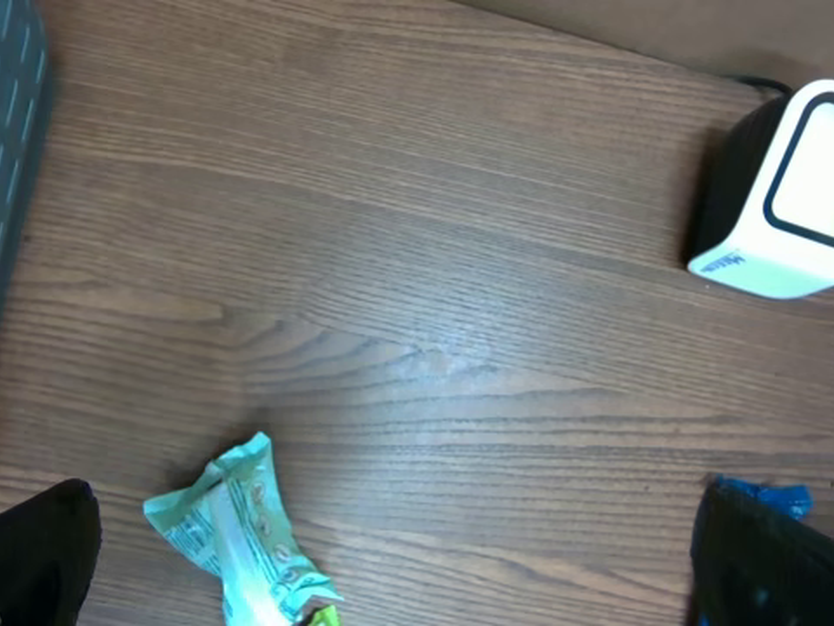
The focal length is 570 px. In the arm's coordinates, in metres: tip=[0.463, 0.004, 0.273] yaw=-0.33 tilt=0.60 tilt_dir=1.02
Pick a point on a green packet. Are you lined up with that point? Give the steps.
Green packet: pixel (221, 520)
Going straight down, the gripper lands at: (323, 420)
Offset right in the image ≈ -0.057 m
Offset up in the image ≈ -0.053 m
Image right, in the arm's axes = (cos(yaw), sin(yaw)) = (cos(-0.33), sin(-0.33)) = (0.946, -0.324)
Image up, in the arm's axes = (-sin(yaw), cos(yaw)) = (0.324, 0.946)
Move = offset right · image right + offset up · image up = -0.057 · (0.946, -0.324) + (-0.053) · (0.324, 0.946) = (-0.071, -0.032) m
New position = tip + move = (0.463, 0.004) + (-0.071, -0.032) = (0.392, -0.028) m
Length of the move = √((-0.071)² + (-0.032)²) = 0.078 m
Lined up (within 0.02 m)? 0.078 ≥ 0.02, so no
